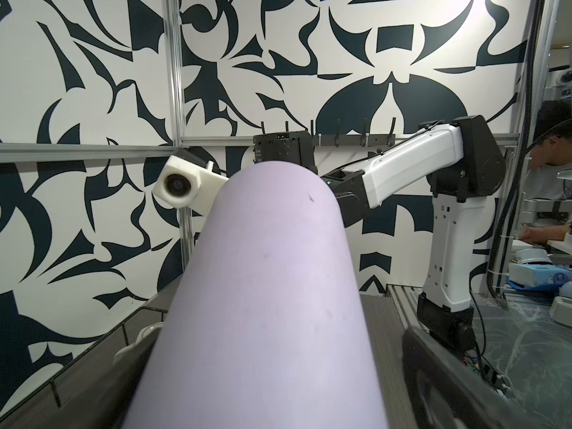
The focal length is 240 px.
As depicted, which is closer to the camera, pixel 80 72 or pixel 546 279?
pixel 80 72

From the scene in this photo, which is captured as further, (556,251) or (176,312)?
(556,251)

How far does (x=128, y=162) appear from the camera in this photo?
66.3 cm

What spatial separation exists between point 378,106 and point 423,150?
0.44 meters

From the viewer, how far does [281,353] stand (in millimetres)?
54

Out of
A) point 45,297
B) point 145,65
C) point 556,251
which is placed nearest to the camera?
point 45,297

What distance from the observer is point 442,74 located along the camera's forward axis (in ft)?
2.14

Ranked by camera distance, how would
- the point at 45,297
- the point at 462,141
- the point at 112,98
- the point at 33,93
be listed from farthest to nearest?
the point at 112,98
the point at 45,297
the point at 33,93
the point at 462,141

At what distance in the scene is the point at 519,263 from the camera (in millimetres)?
788

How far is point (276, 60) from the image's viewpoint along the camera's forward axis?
734 millimetres

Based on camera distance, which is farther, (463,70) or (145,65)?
(145,65)

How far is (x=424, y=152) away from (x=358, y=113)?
0.43 metres

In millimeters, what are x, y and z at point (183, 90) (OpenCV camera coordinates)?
(-358, -405, 815)

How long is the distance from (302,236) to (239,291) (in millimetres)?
30

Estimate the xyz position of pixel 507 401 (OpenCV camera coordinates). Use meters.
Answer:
(0.054, 0.043, 0.061)

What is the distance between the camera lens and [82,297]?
562 millimetres

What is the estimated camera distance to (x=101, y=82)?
568 millimetres

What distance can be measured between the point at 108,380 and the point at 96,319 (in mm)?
700

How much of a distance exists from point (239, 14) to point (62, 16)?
0.46 metres

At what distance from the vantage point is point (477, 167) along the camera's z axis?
1.133ft

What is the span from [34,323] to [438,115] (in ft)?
3.46

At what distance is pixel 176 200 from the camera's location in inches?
7.98

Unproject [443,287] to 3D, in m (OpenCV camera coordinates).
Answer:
(0.276, 0.119, 0.426)
